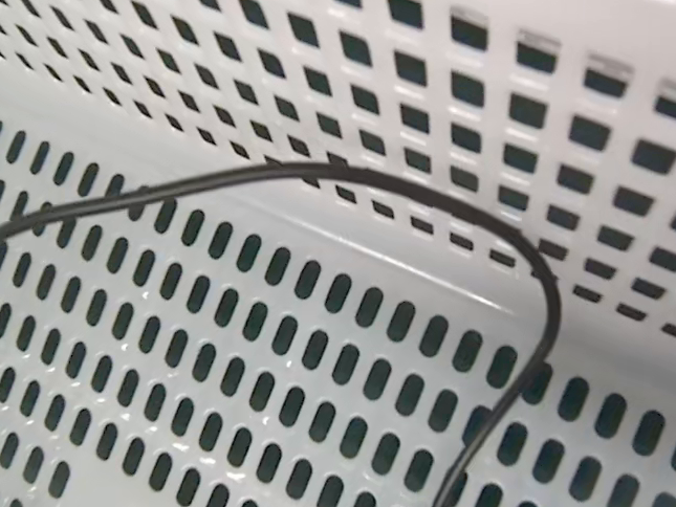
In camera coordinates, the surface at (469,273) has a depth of 17.6 cm.
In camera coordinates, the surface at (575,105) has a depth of 10.9 cm.
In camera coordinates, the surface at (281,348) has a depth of 19.5 cm.
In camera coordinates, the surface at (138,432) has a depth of 19.7 cm.
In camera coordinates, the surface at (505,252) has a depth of 16.4 cm.
